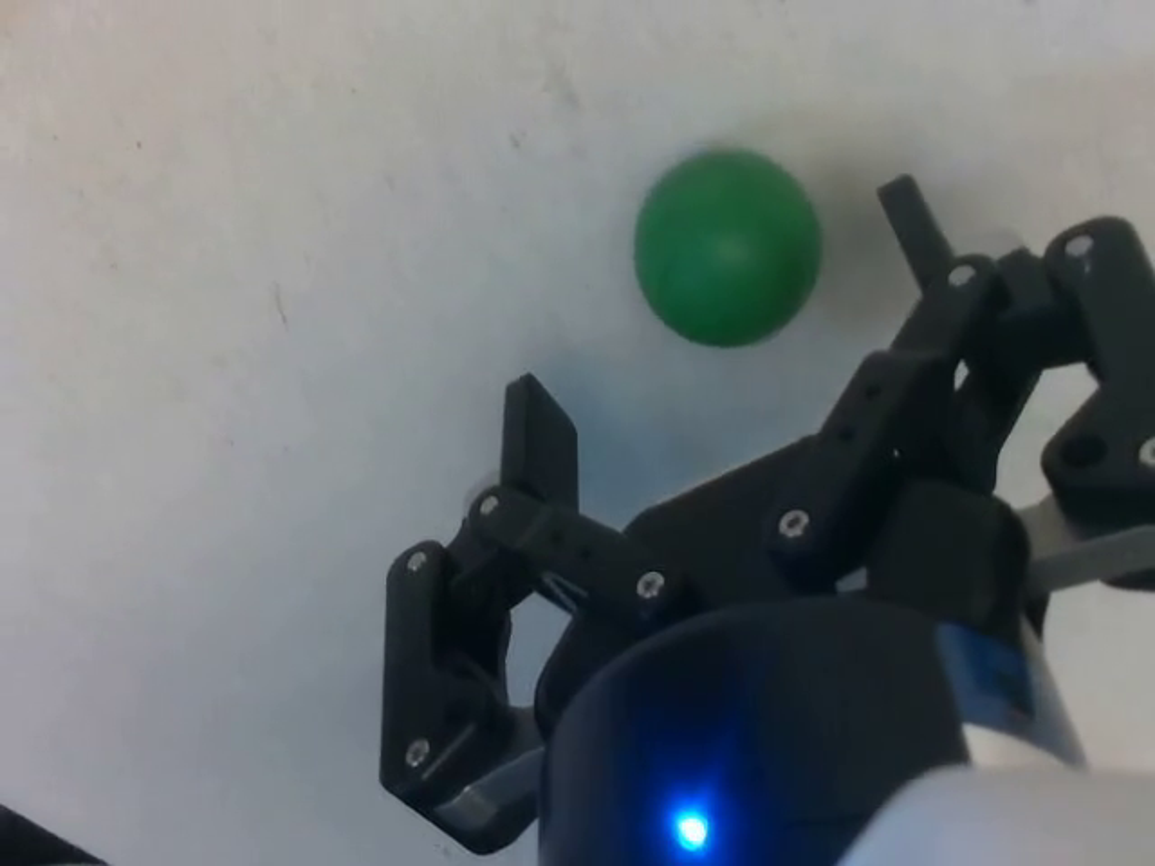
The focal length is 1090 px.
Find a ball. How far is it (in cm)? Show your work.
Position in the image: (729, 246)
Opposite edges: (657, 316), (795, 178)
Apparent size = √((795 − 657)² + (316 − 178)²) = 195 px
True size ≈ 4.2 cm
Depth = focal length × true size ÷ apparent size = 1090 × 4.2 ÷ 195 = 23.5 cm
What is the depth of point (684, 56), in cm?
24.5
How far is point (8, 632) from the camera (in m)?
0.408
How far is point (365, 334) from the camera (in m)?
0.303
